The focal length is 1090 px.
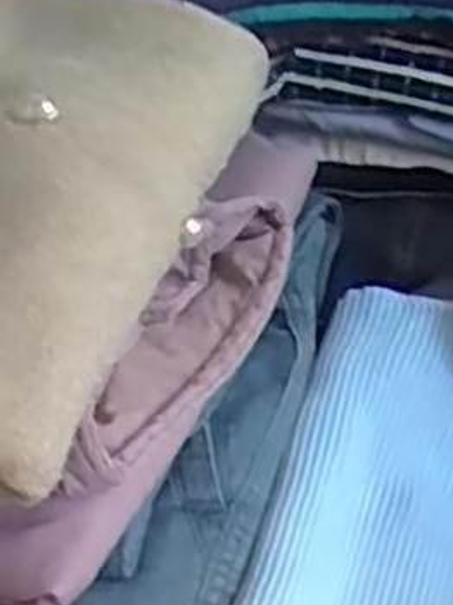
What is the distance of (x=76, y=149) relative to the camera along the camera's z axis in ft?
1.373

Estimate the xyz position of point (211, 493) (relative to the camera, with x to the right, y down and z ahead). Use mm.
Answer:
(-6, 76, 433)

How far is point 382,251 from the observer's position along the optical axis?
595 millimetres

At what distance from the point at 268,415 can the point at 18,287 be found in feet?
0.469

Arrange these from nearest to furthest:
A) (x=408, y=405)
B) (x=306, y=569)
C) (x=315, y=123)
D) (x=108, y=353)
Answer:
(x=108, y=353) → (x=306, y=569) → (x=408, y=405) → (x=315, y=123)

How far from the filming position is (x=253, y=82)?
50.3 centimetres

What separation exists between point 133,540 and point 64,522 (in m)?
0.036

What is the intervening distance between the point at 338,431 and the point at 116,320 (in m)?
0.134

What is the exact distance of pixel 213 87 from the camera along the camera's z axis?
48.2 centimetres

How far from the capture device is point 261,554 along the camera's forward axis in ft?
1.411

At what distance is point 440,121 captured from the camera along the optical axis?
1.801 ft

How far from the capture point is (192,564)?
1.380ft

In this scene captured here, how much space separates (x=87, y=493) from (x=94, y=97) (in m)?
0.167

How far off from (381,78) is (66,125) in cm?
17.5

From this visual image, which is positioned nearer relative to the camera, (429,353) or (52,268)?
(52,268)

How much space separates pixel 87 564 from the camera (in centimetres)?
38.7

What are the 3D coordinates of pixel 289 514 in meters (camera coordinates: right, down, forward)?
(0.026, 0.087, 0.445)

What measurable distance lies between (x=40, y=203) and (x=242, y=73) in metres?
0.138

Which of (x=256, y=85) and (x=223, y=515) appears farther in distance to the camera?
(x=256, y=85)

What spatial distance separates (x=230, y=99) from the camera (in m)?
0.487

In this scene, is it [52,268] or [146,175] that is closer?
[52,268]

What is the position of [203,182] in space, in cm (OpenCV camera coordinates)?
(-1.0, -5.1, 47.1)

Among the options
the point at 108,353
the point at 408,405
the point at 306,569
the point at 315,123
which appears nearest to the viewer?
the point at 108,353
